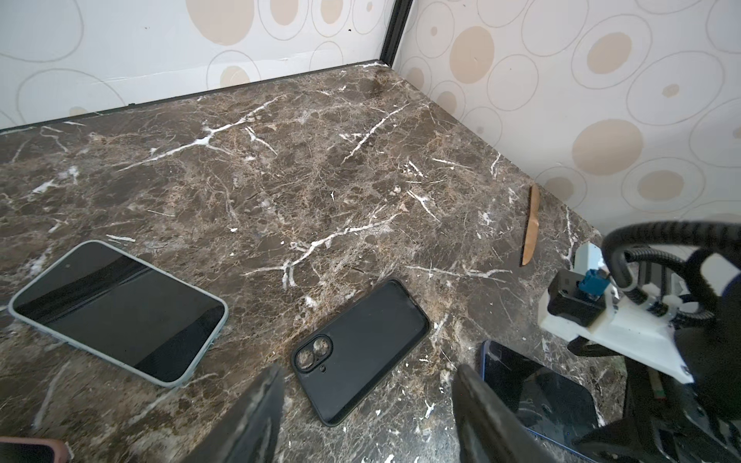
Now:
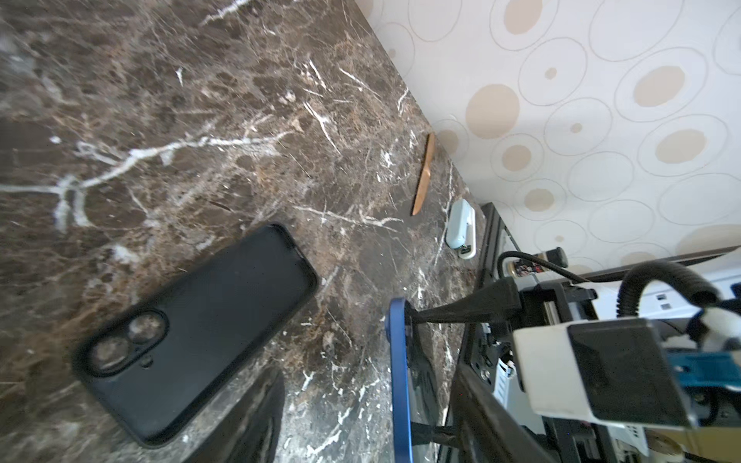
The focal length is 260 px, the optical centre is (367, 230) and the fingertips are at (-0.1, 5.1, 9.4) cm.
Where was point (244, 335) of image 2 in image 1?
[377, 361]
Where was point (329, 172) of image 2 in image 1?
[431, 237]
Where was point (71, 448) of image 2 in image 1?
[289, 413]
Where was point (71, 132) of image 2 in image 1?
[288, 237]
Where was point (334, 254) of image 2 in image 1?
[443, 302]
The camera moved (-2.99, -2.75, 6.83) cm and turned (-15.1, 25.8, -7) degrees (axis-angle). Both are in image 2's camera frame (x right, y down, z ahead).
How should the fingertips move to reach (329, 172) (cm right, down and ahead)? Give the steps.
In image 1: (431, 237)
Lens distortion: small
Corrected for the turn = (431, 237) rotated by (15.1, -25.8, 7) degrees = (315, 167)
Disparity in x = 315 - 329 = -14 px
Pixels from centre = 315 - 367 = -52 px
Depth = (focal length × move right - pixels from centre × move ahead) / disparity = (260 × (-2.99) - (-52) × 6.83) / (-14) = (-777.4 - (-355.16)) / (-14) = -422.24 / (-14) = 30.2 cm
Right of the camera ≈ -4.4 cm
Down from the camera ≈ -6.3 cm
Offset = (right, down, depth) - fingertips = (-4.4, -6.3, 30.2) - (-0.1, 5.1, 9.4) = (-4.3, -11.4, 20.8) cm
Would the fingertips close on that exact spot? no
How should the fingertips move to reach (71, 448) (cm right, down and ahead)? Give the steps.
In image 1: (289, 413)
Lens distortion: small
Corrected for the turn = (289, 413) rotated by (15.1, -25.8, 7) degrees = (132, 341)
Disparity in y = 341 - 448 = -107 px
Pixels from centre = 341 - 230 = 111 px
Depth = (focal length × move down - pixels from centre × move ahead) / disparity = (260 × (-2.75) - 111 × 6.83) / (-107) = (-715 - 758.13) / (-107) = -1473.13 / (-107) = 13.8 cm
Right of the camera ≈ -15.7 cm
Down from the camera ≈ 10.9 cm
Offset = (right, down, depth) - fingertips = (-15.7, 10.9, 13.8) - (-0.1, 5.1, 9.4) = (-15.6, 5.8, 4.4) cm
Would the fingertips close on that exact spot? no
